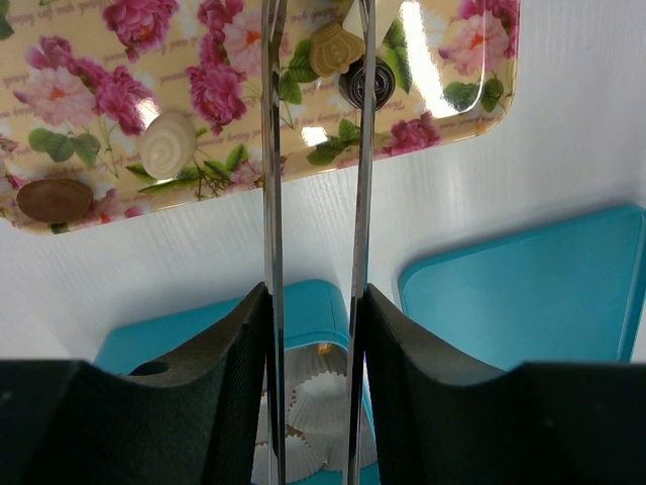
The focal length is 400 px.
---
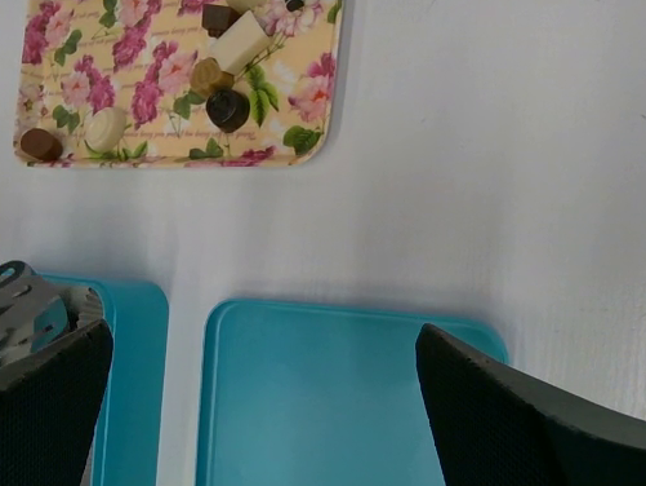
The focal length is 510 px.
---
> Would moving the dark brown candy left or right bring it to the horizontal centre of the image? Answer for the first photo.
right
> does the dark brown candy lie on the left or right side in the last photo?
left
